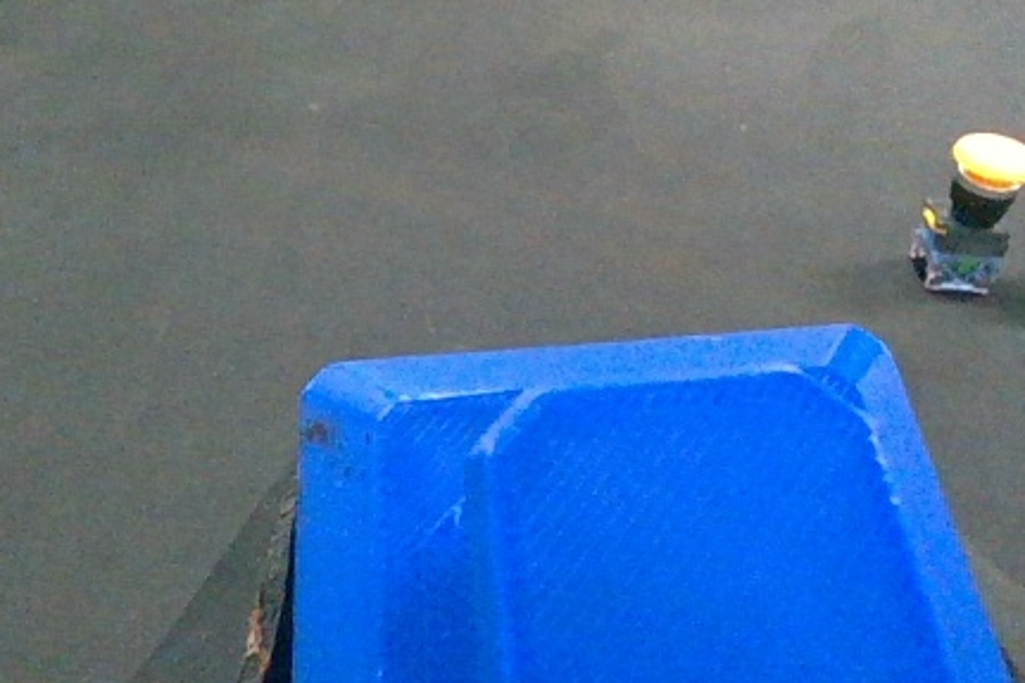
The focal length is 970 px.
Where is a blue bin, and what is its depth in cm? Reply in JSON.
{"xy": [662, 567], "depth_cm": 6.3}
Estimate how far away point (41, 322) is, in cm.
46.2
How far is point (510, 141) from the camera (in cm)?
61.1
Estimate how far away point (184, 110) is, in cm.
63.1
